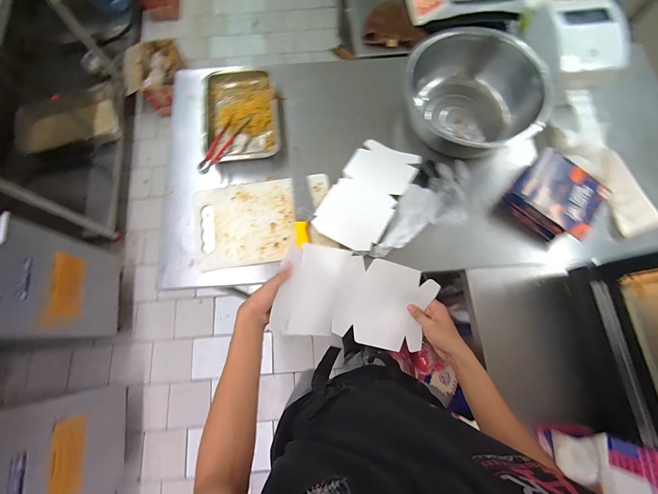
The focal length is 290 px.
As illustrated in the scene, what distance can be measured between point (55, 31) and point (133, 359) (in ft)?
6.423

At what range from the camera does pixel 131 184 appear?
1842 mm

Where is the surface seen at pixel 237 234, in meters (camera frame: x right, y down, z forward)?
(-0.244, -0.034, 0.782)

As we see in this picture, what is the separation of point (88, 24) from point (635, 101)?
2703 mm

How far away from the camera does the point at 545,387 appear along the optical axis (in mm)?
774

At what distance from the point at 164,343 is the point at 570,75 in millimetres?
1989

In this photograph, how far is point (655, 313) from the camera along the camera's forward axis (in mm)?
614

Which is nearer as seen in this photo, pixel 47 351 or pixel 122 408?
pixel 122 408

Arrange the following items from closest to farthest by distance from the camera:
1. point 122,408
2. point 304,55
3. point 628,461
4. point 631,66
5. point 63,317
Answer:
point 628,461
point 631,66
point 63,317
point 122,408
point 304,55

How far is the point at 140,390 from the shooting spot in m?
1.486

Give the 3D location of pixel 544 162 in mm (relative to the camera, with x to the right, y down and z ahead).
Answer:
(565, -221, 775)

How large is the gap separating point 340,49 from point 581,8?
3.834 ft

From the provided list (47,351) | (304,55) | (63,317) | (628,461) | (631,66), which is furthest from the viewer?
(304,55)

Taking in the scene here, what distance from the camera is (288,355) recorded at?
1548mm

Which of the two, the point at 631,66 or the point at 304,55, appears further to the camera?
the point at 304,55

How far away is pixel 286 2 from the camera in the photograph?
2189mm

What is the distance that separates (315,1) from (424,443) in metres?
2.773

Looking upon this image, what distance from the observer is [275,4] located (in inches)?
86.07

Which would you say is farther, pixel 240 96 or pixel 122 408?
pixel 122 408

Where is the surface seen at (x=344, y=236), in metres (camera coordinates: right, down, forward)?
(0.038, -0.026, 0.755)

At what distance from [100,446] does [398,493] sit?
156.4cm

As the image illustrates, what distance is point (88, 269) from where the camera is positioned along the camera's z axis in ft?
4.236

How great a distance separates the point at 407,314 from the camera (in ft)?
1.979
